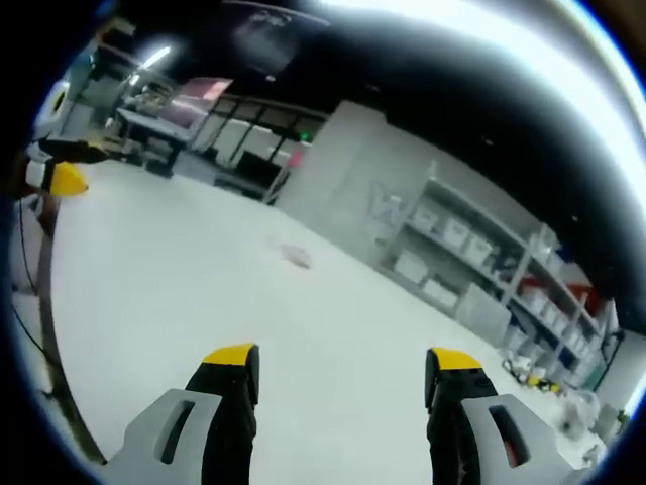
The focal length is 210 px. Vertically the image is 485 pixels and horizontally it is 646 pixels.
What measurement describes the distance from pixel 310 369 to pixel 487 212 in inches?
97.32

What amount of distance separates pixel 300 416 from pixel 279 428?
0.078ft

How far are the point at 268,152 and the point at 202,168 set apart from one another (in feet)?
6.426

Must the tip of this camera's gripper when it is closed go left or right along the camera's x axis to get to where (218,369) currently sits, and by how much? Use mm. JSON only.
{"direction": "left", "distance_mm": 63}

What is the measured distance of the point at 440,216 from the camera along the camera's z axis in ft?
8.391

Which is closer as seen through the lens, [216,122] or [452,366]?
[452,366]

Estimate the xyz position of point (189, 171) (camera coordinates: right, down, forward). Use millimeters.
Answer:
(-1611, -886, 1837)

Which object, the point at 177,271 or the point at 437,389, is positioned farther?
the point at 177,271

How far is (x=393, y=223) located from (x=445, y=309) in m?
1.297

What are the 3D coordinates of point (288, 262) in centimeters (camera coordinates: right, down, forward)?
(-10.5, 2.3, 46.8)

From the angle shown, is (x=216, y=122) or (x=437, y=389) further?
(x=216, y=122)

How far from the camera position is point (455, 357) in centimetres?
8.6

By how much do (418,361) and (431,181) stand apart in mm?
2223

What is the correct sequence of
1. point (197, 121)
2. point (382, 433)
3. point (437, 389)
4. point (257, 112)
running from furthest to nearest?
point (257, 112) > point (197, 121) > point (382, 433) > point (437, 389)

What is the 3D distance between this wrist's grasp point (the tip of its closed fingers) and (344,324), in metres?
0.210

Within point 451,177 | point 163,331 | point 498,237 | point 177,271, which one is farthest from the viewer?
point 451,177

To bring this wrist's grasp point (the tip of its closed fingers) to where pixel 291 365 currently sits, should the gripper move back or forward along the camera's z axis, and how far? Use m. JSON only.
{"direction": "forward", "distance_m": 0.051}

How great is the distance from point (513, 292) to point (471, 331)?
55.10 inches

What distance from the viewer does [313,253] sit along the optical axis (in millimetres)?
700

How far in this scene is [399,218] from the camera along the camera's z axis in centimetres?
275.4

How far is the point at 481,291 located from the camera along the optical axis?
1094mm

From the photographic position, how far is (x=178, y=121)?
1.595 feet

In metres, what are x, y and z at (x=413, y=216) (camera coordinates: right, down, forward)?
(0.865, -0.388, 2.260)

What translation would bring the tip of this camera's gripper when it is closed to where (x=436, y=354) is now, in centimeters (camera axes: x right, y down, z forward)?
(4.0, -0.3, -3.6)

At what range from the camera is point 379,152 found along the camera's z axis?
279.1cm

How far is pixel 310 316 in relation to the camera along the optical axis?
0.294 metres

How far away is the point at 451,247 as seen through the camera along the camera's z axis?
6.520 feet
